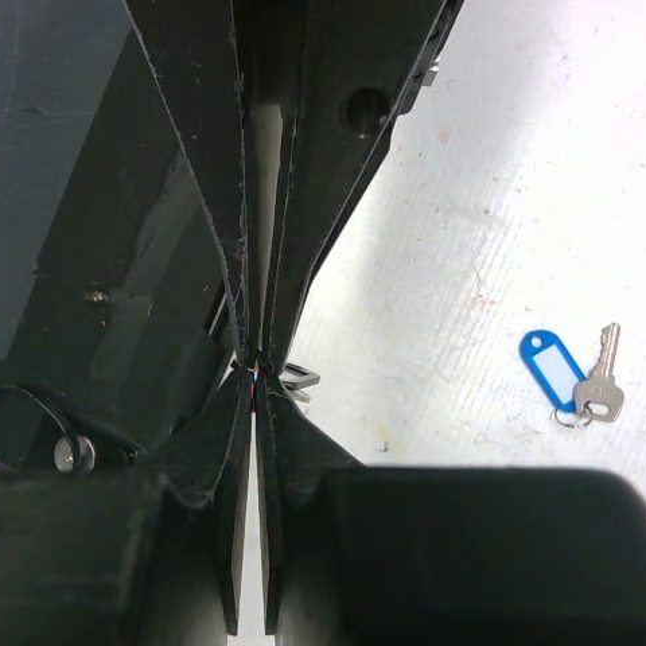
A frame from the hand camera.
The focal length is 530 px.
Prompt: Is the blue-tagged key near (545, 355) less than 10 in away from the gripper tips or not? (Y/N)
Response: Y

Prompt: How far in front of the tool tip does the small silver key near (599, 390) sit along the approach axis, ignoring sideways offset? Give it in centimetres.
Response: Projected onto the approach axis, the distance from the fingertips to the small silver key near (599, 390) comes to 7.1 cm.

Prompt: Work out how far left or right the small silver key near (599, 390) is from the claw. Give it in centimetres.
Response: Relative to the jaws, the side-to-side position of the small silver key near (599, 390) is 18.3 cm to the right.

